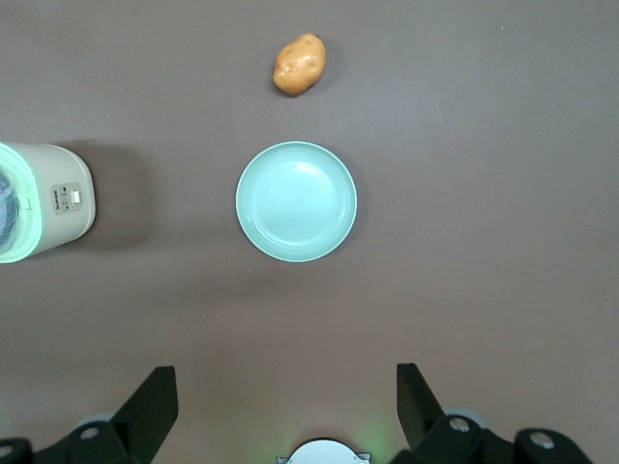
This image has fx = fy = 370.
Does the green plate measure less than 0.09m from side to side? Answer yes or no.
no
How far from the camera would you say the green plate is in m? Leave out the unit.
0.623
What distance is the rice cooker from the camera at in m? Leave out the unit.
0.483
